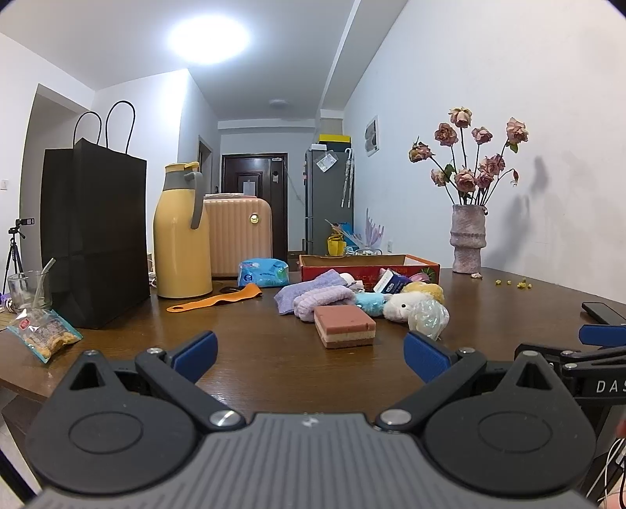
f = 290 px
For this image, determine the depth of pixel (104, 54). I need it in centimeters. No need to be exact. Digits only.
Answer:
184
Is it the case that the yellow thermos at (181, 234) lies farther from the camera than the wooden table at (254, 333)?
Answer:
Yes
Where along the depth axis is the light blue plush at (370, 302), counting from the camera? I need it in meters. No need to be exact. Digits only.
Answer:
0.50
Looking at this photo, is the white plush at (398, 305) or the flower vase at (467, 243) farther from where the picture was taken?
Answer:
flower vase
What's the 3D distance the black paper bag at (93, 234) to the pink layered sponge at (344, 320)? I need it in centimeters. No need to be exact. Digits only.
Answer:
44
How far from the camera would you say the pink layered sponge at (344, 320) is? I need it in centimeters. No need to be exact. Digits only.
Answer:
40
